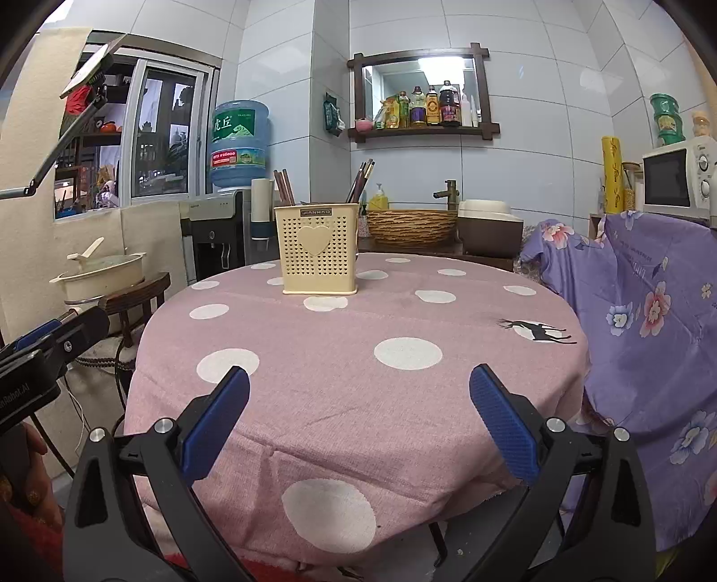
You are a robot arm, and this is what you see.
depth reading for pixel (520, 250) ... 80.1 cm
shallower of pixel (419, 156) and pixel (139, 246) ... pixel (139, 246)
the woven basket located at (410, 226) distance from lens ... 94.2 cm
viewer distance to pixel (141, 184) ... 83.7 cm
pixel (581, 184) depth value ... 94.2 cm
